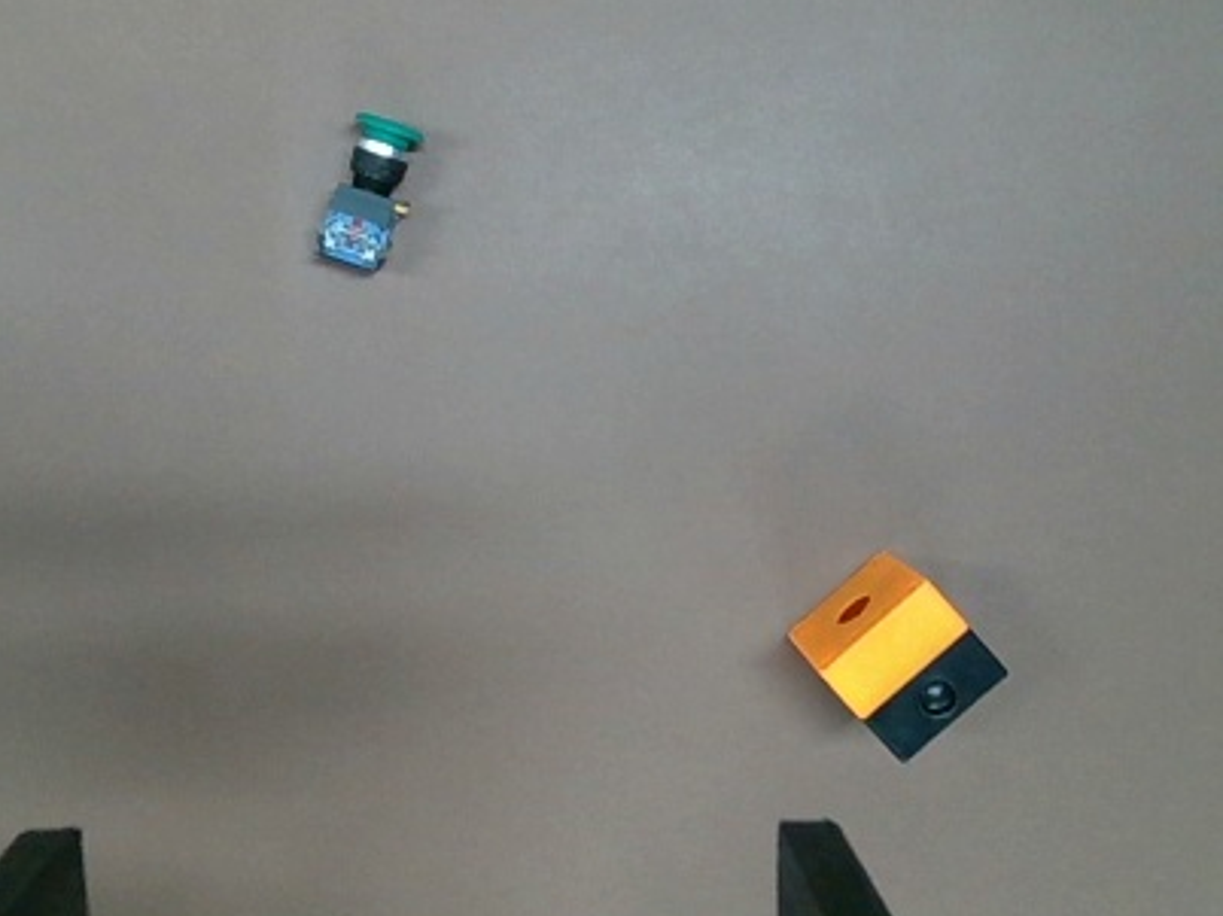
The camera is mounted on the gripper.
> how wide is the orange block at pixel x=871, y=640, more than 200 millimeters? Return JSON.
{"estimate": false}
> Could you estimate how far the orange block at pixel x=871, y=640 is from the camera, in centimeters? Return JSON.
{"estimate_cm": 58.7}
